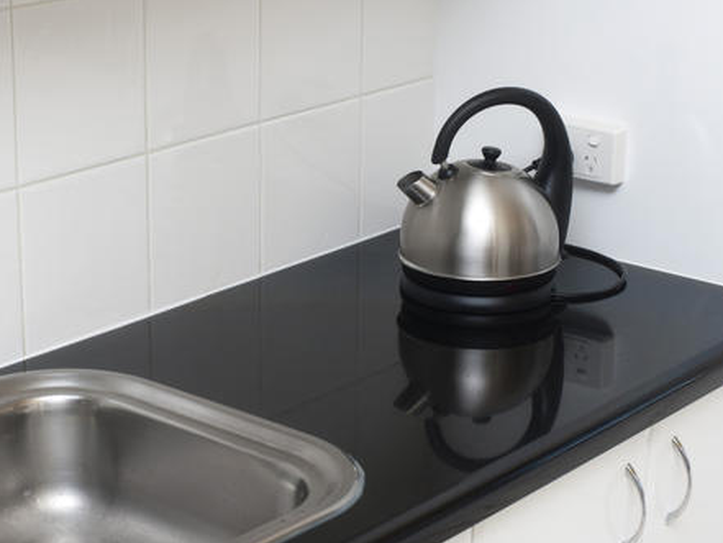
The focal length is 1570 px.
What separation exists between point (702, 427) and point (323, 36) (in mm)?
738

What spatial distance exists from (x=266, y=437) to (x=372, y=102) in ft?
2.44

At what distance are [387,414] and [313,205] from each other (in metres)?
0.54

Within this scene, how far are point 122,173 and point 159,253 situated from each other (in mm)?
136

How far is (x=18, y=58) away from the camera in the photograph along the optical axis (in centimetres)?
178

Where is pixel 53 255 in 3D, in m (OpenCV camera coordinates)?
(-0.37, -0.02, 1.88)

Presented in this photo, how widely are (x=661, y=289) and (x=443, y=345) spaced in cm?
37

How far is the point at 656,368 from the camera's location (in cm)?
195

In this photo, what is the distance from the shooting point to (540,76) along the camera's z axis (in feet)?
7.67

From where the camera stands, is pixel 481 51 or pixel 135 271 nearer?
pixel 135 271

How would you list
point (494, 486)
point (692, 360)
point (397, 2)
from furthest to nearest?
point (397, 2) > point (692, 360) > point (494, 486)

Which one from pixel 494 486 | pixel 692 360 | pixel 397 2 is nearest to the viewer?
pixel 494 486

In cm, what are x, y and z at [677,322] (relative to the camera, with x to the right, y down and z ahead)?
(41, 7, 209)

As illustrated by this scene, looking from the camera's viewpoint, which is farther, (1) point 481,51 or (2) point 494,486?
(1) point 481,51

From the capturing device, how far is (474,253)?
6.65ft

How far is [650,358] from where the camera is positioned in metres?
1.98

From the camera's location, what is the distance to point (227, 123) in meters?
2.08

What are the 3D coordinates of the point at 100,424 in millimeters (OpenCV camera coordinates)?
(-307, 180, 1833)

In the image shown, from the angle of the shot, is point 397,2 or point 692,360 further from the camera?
point 397,2

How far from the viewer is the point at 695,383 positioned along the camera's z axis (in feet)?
6.35

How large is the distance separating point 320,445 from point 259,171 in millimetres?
564

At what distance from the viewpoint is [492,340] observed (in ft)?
6.67

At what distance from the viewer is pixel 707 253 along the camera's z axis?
222 centimetres
